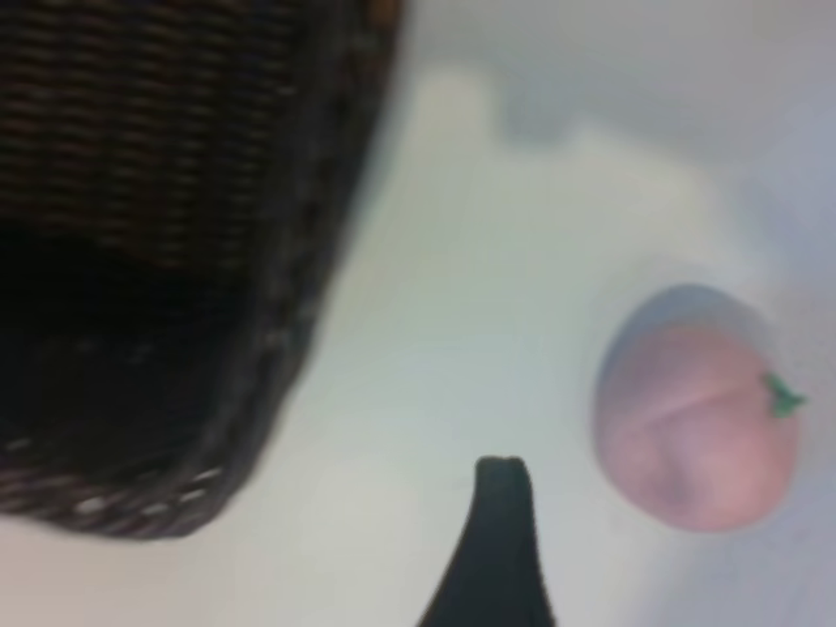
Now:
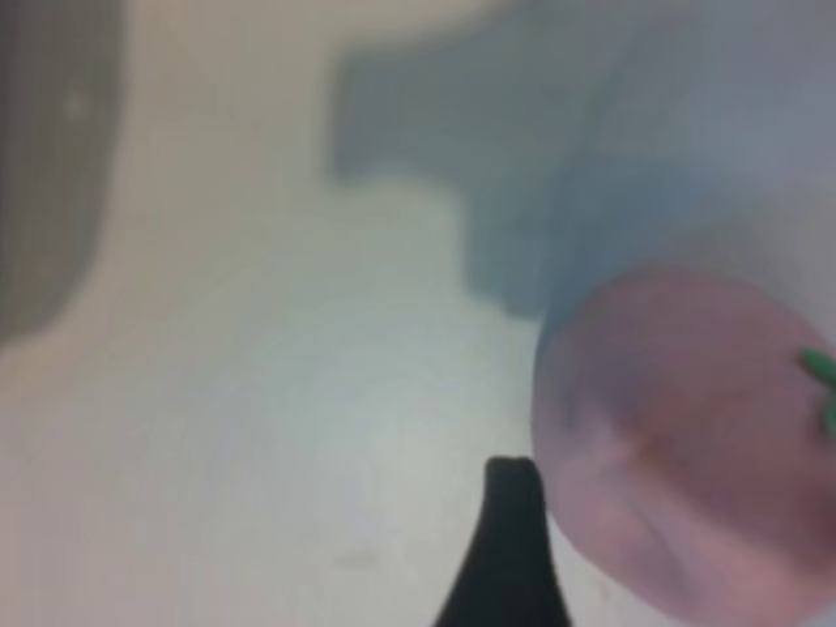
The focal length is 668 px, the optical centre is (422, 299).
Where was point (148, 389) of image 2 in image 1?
[395, 365]
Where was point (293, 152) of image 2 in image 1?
[516, 247]
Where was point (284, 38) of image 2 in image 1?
[529, 188]
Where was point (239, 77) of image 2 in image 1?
[498, 203]
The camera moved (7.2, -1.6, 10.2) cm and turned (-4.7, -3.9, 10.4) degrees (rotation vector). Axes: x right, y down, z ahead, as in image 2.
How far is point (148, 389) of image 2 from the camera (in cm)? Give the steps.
Match in image 1: (395, 365)
Lens distortion: small
Corrected for the turn = (395, 365) rotated by (4.7, 3.9, -10.4) degrees = (448, 310)
Parallax in x = 448 - 148 = 300 px
Pixels from centre = 448 - 422 = 26 px
Depth = (focal length * move right - pixels from centre * move ahead) / parallax = (668 * 7.2 - 26 * 10.2) / 300 = (4809.6 - 265.2) / 300 = 4544.4 / 300 = 15.1 cm
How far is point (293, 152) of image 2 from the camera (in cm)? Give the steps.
Match in image 1: (516, 247)
Lens distortion: small
Corrected for the turn = (516, 247) rotated by (4.7, 3.9, -10.4) degrees = (548, 170)
Parallax in x = 548 - 293 = 255 px
Pixels from centre = 548 - 422 = 126 px
Depth = (focal length * move right - pixels from centre * move ahead) / parallax = (668 * 7.2 - 126 * 10.2) / 255 = (4809.6 - 1285.2) / 255 = 3524.4 / 255 = 13.8 cm
